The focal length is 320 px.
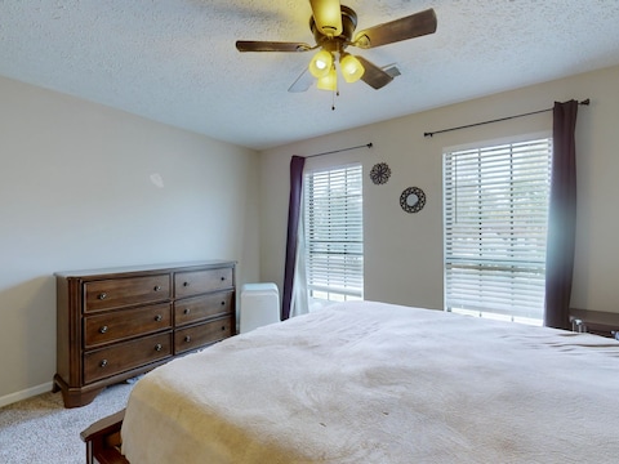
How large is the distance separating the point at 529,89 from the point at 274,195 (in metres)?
3.03

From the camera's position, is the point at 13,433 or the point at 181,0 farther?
the point at 13,433

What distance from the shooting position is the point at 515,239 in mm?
2761

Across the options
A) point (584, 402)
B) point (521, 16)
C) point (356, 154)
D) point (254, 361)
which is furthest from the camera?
point (356, 154)

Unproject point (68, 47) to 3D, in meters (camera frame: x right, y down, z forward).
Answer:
(-1.57, -1.20, 2.05)

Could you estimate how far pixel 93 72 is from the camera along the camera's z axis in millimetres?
2384

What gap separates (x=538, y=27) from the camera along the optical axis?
189 cm

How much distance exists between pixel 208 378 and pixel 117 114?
2.94m

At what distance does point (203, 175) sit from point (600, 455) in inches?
154

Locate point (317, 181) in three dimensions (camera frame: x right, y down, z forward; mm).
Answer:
(109, -664, 4126)

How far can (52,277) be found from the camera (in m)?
2.69

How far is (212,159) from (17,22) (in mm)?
2233

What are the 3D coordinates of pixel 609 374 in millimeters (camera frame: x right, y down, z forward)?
(1216, 578, 1287)

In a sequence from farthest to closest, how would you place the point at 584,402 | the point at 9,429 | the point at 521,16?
the point at 9,429 → the point at 521,16 → the point at 584,402

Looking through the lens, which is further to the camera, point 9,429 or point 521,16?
point 9,429

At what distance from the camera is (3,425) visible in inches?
85.5

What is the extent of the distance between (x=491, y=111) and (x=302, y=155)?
2177 millimetres

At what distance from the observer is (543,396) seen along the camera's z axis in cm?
110

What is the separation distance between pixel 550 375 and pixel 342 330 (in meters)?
0.98

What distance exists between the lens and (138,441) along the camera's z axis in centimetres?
118

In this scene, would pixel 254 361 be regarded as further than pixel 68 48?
No

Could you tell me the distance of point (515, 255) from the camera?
276cm

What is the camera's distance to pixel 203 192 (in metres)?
3.89
